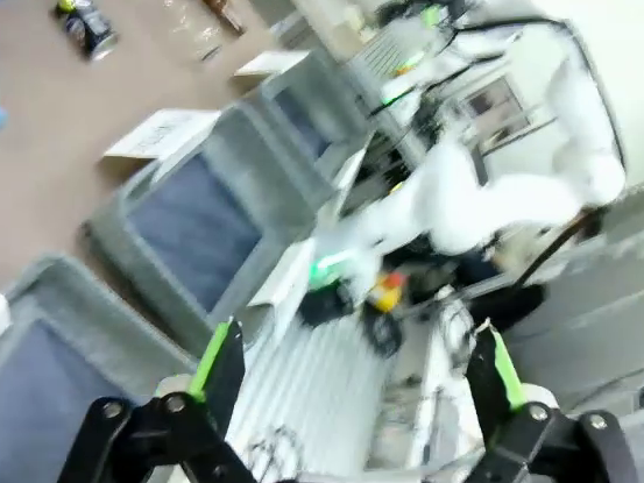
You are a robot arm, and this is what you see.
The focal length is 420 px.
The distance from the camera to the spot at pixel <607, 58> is 212 centimetres.
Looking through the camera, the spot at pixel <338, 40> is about 149 centimetres away.
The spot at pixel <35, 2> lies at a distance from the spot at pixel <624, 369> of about 295 centimetres.
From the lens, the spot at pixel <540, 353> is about 248 centimetres away.
